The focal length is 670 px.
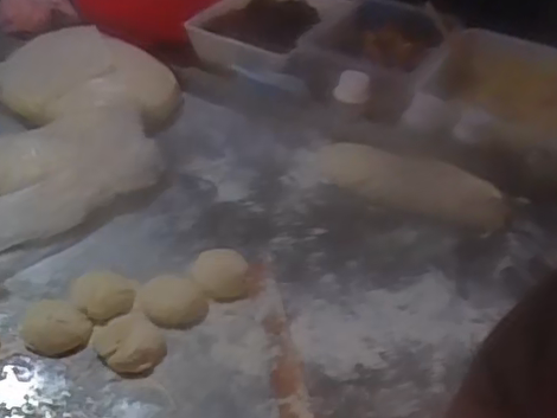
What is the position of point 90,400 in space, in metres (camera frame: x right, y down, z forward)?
(-0.178, 0.182, 0.606)

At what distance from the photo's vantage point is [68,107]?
916 mm

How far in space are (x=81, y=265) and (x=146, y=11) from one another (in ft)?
1.92

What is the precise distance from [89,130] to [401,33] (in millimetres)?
641

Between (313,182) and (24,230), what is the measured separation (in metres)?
0.38

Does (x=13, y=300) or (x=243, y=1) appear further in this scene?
(x=243, y=1)

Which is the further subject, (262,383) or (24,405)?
(262,383)

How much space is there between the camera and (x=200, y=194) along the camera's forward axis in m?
0.88

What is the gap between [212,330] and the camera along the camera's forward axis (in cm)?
69.0

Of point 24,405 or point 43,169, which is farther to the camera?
point 43,169

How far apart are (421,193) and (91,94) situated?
0.46 meters

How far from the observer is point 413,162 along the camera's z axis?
0.93 metres

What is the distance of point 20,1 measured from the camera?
1.26m

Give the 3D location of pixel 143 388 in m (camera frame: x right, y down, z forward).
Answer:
(-0.130, 0.174, 0.626)

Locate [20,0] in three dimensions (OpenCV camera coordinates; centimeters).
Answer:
(-48.3, -38.8, 126.0)

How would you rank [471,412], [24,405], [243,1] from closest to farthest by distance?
[471,412] → [24,405] → [243,1]

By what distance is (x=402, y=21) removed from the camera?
1.29 m

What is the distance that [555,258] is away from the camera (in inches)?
33.46

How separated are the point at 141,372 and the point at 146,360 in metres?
0.01

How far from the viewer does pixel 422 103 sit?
0.99m

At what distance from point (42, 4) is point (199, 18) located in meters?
0.33

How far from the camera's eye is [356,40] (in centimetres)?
123.7

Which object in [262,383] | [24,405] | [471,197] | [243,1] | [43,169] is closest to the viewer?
[24,405]
